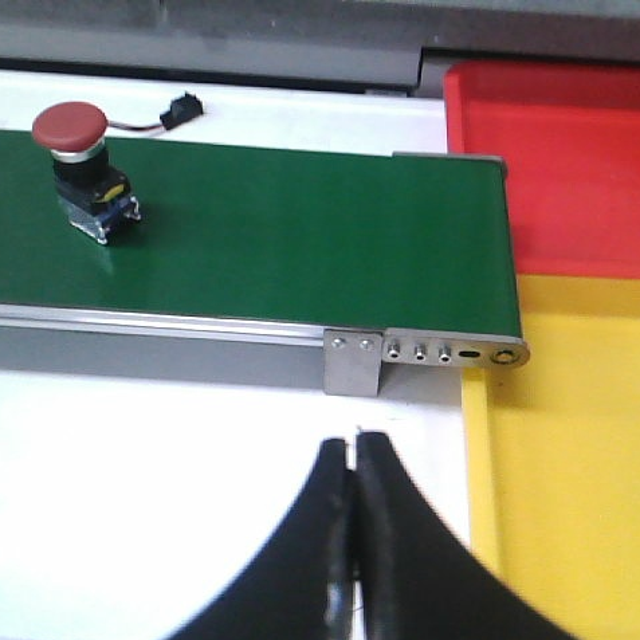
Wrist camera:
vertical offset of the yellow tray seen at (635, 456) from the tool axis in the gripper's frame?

down by 148 mm

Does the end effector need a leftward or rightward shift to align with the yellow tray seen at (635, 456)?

right

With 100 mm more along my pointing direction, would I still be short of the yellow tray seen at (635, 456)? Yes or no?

yes

